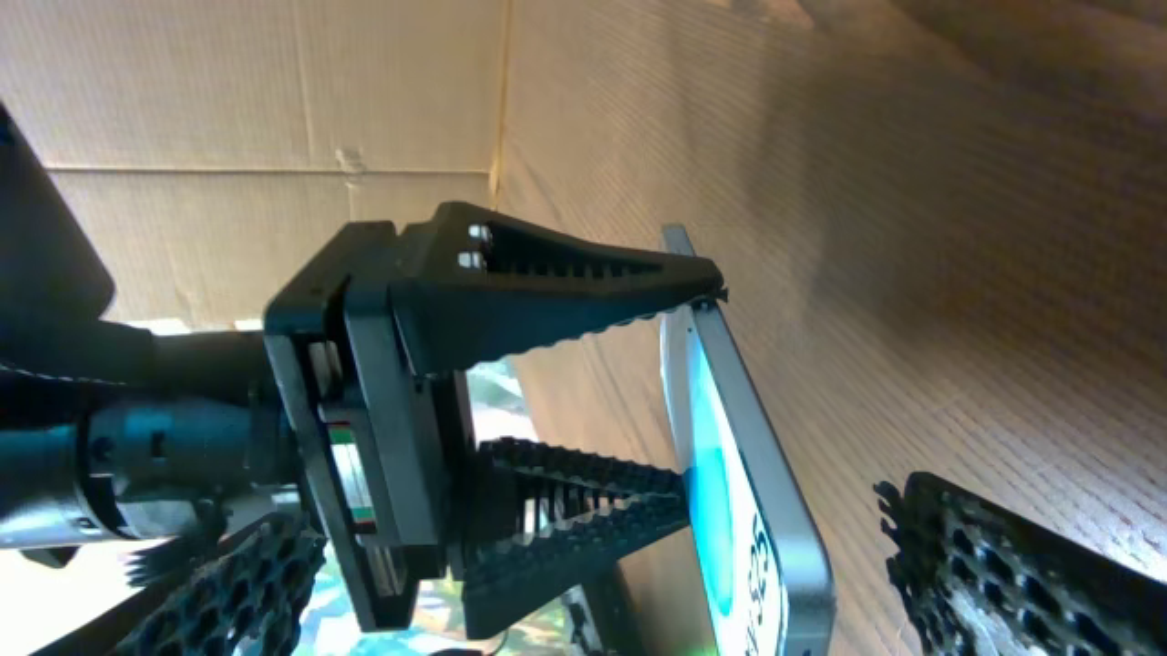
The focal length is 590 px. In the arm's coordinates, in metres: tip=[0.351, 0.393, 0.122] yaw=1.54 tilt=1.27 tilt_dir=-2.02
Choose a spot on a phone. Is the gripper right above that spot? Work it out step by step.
Phone: pixel (763, 562)
Spot straight below the gripper: (1097, 474)
Offset right in the picture ≈ 0.014 m (as if seen from straight overhead; perspective puts the point's pixel left of the landing spot)
Offset up in the picture ≈ -0.002 m
Picture right, in the arm's axes = (cos(yaw), sin(yaw)) = (cos(1.54), sin(1.54)) = (0.031, 1.000)
Picture up, in the arm's axes = (-sin(yaw), cos(yaw)) = (-1.000, 0.031)
Move = offset right × picture right + offset up × picture up = 0.014 × (0.031, 1.000) + (-0.002) × (-1.000, 0.031) = (0.002, 0.014) m
Goal = tip + move = (0.351, 0.393) + (0.002, 0.014) = (0.353, 0.407) m
Length of the move = √(0.002² + 0.014²) = 0.014 m
Lined up (within 0.02 m)? 0.014 < 0.02, so yes
